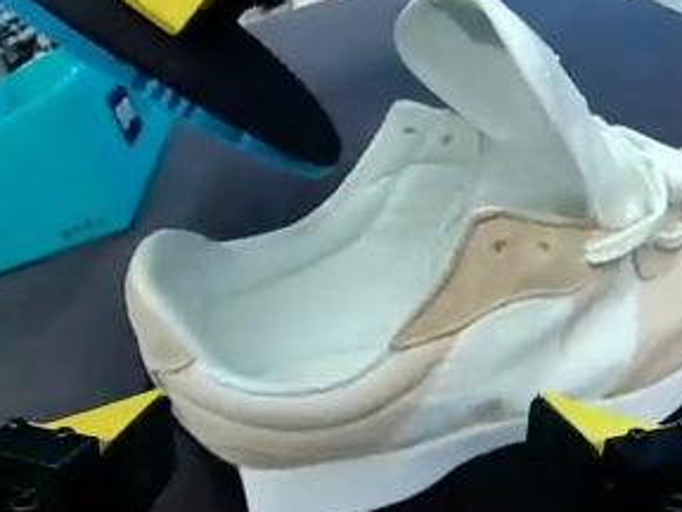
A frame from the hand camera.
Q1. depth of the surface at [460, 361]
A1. 0.137 m

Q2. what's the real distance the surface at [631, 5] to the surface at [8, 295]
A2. 0.773 m

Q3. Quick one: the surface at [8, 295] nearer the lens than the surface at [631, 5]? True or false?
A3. true

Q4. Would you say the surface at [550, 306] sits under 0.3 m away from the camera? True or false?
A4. true

